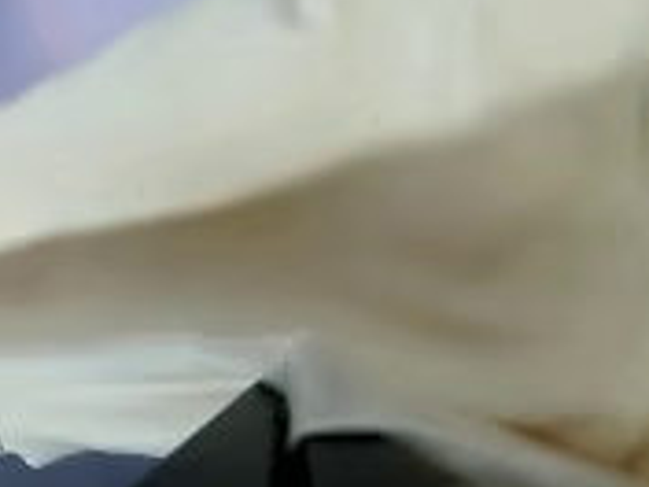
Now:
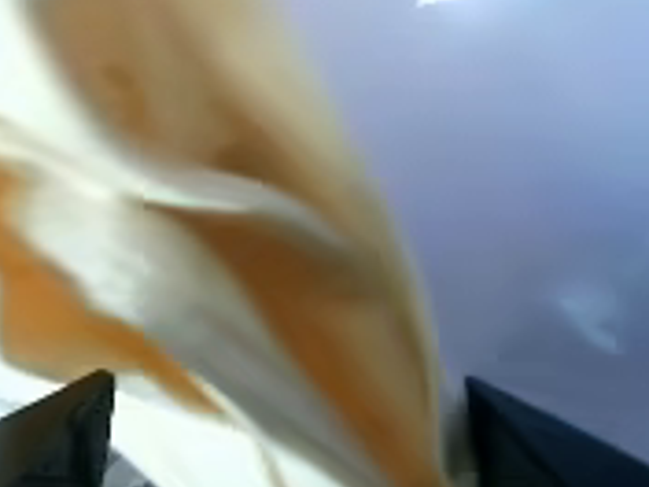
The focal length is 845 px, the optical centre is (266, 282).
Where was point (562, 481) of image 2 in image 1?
on the gripper
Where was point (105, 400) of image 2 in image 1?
on the gripper
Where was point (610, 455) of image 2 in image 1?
on the gripper
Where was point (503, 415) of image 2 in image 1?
on the gripper
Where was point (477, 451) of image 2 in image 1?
on the gripper
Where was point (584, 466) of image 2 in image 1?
on the gripper
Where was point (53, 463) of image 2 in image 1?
on the gripper
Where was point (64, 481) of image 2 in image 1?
on the gripper
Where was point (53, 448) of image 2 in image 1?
on the gripper
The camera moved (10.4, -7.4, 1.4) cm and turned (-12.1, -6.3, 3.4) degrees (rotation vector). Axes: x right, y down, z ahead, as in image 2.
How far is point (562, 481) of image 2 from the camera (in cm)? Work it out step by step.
In image 1: it moves with the camera, so can't triangulate
Depth by eye ≈ 12.0 cm
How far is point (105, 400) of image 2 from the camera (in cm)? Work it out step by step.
In image 1: it moves with the camera, so can't triangulate
Depth by eye ≈ 16.0 cm
